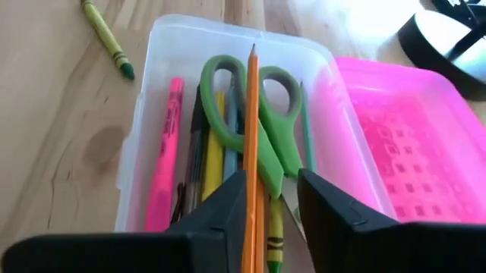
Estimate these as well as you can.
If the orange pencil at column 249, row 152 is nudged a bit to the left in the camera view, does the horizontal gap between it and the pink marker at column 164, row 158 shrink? yes
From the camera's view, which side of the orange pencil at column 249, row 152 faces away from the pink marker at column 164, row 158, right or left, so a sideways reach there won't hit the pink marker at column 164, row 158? right
